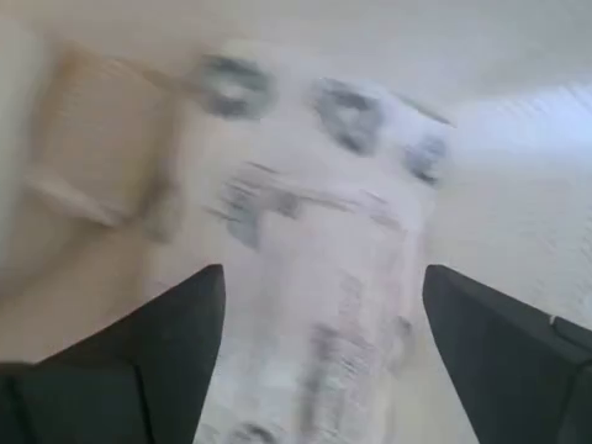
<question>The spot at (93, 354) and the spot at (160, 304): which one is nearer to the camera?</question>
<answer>The spot at (93, 354)</answer>
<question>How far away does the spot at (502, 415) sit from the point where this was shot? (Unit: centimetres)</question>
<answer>7.8 cm</answer>
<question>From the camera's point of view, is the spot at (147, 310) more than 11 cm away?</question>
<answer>No</answer>
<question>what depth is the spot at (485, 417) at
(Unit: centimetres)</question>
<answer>8.3 cm</answer>
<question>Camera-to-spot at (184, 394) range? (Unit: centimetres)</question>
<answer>8.8 cm</answer>
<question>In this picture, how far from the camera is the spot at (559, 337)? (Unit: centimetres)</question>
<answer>7.0 cm</answer>
